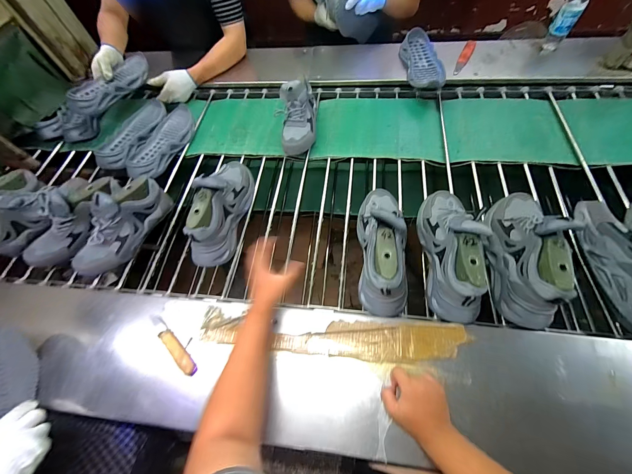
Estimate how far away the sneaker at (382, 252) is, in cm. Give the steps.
Opposite edges: (382, 189), (382, 317)
True span across the view ~ 27.6 cm
Span in pixels = 317 - 189 = 128 px
Focal length ~ 270 px
Depth = focal length * true span / span in pixels = 270 * 27.6 / 128 = 58.2 cm
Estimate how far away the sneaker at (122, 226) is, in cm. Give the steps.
Opposite edges: (153, 179), (76, 273)
True span across the view ~ 32.4 cm
Span in pixels = sqrt((153 - 76)**2 + (273 - 179)**2) = 122 px
Depth = focal length * true span / span in pixels = 270 * 32.4 / 122 = 71.7 cm
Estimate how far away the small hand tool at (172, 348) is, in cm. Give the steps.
Opposite edges: (153, 315), (193, 375)
True span across the view ~ 15.2 cm
Span in pixels = sqrt((193 - 153)**2 + (375 - 315)**2) = 72 px
Depth = focal length * true span / span in pixels = 270 * 15.2 / 72 = 57.0 cm
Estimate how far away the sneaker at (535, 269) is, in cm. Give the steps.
Opposite edges: (527, 193), (532, 329)
True span across the view ~ 28.4 cm
Span in pixels = sqrt((532 - 527)**2 + (329 - 193)**2) = 136 px
Depth = focal length * true span / span in pixels = 270 * 28.4 / 136 = 56.4 cm
